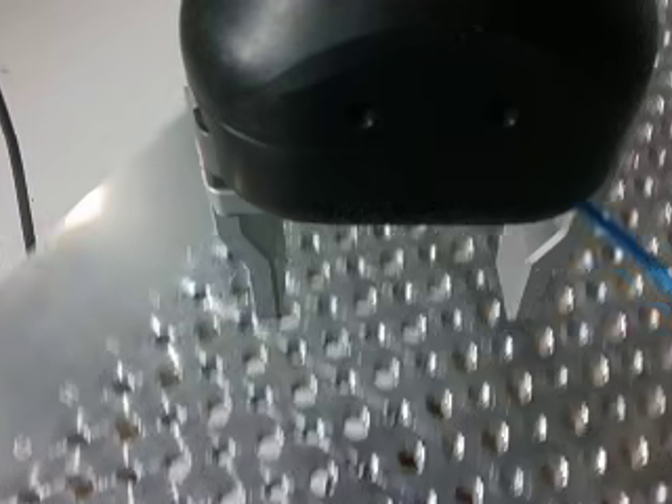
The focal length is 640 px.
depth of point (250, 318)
About 22.4 cm
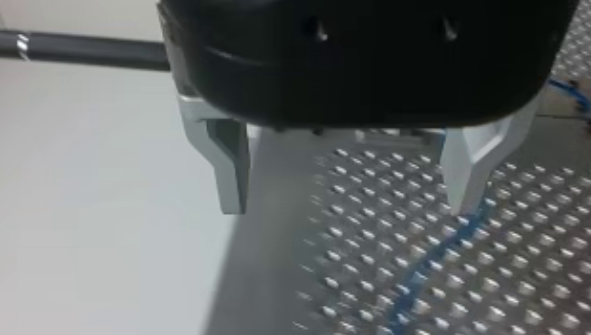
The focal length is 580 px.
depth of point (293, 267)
About 33.4 cm
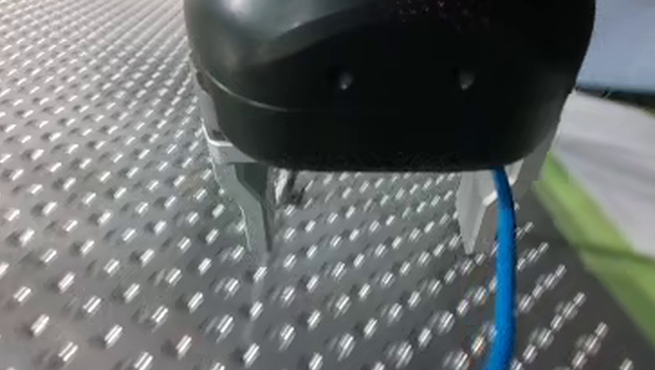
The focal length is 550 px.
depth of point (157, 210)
About 22.2 cm
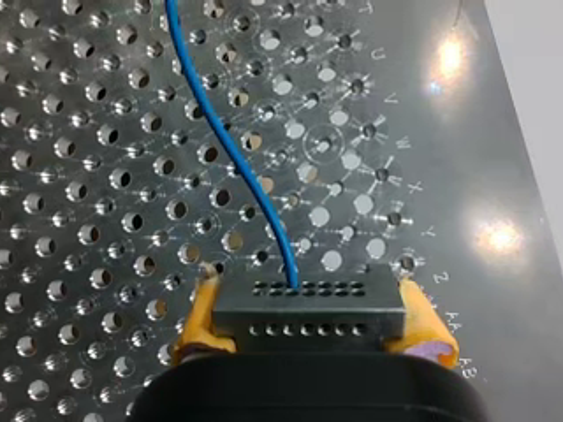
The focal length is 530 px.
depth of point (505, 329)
About 22.0 cm
